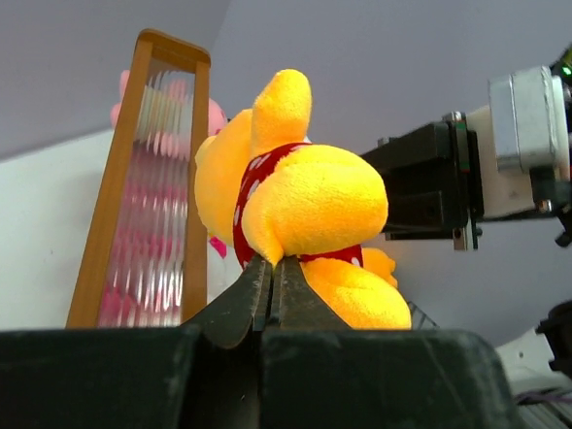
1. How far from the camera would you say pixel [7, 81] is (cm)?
From the viewpoint of this photo, pixel [7, 81] is 56.4 centimetres away.
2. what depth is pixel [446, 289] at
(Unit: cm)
From the viewpoint of this photo, pixel [446, 289] is 83.6 centimetres away.
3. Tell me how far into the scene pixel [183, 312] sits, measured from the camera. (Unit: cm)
From where the picture was taken, pixel [183, 312] is about 32.3 centimetres away.
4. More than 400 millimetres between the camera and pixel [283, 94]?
no
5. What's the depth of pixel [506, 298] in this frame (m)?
From the viewpoint of this photo, pixel [506, 298] is 0.773 metres away.
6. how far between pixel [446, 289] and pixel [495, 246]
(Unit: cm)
The direct distance between pixel [446, 289] and pixel [495, 246] works out to 15.6 centimetres.
